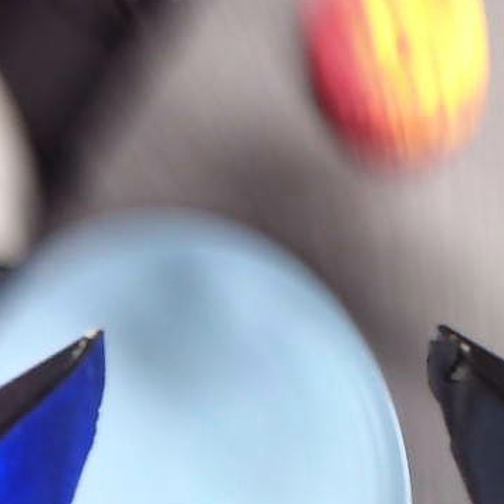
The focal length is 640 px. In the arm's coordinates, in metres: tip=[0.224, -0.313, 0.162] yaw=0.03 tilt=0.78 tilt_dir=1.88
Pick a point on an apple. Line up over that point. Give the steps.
Apple: pixel (398, 34)
Going straight down, the gripper lands at: (361, 413)
Offset right in the picture ≈ 0.031 m
Offset up in the picture ≈ 0.124 m
Picture right, in the arm's axes = (cos(yaw), sin(yaw)) = (cos(0.03), sin(0.03)) = (1.000, 0.030)
Picture up, in the arm's axes = (-sin(yaw), cos(yaw)) = (-0.030, 1.000)
Move = offset right × picture right + offset up × picture up = 0.031 × (1.000, 0.030) + 0.124 × (-0.030, 1.000) = (0.027, 0.125) m
Target = tip + move = (0.224, -0.313) + (0.027, 0.125) = (0.251, -0.188) m
Distance to move = √(0.027² + 0.125²) = 0.128 m
Lined up before moving (within 0.02 m)? 0.128 ≥ 0.02, so no
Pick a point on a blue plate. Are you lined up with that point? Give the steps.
Blue plate: pixel (216, 416)
Going straight down, the gripper lands at: (361, 413)
Offset right in the picture ≈ -0.060 m
Offset up in the picture ≈ 0.001 m
Picture right, in the arm's axes = (cos(yaw), sin(yaw)) = (cos(0.03), sin(0.03)) = (1.000, 0.030)
Picture up, in the arm's axes = (-sin(yaw), cos(yaw)) = (-0.030, 1.000)
Move = offset right × picture right + offset up × picture up = -0.060 × (1.000, 0.030) + 0.001 × (-0.030, 1.000) = (-0.060, -0.001) m
Target = tip + move = (0.224, -0.313) + (-0.060, -0.001) = (0.164, -0.314) m
Distance to move = √((-0.060)² + (-0.001)²) = 0.060 m
Lined up (within 0.02 m)? 0.060 ≥ 0.02, so no
